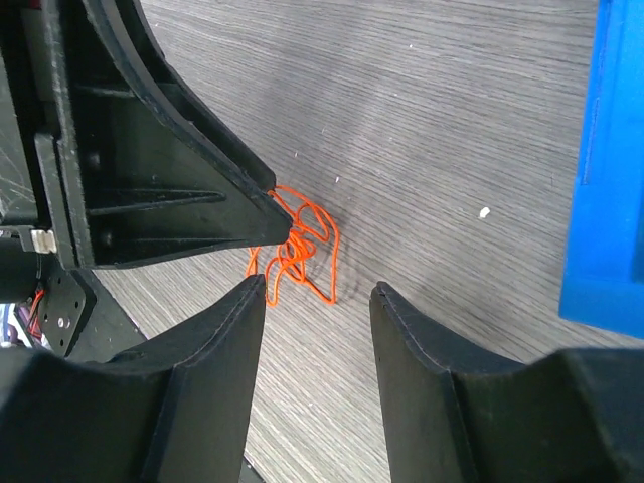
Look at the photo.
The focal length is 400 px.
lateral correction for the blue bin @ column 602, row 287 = right: 7 cm
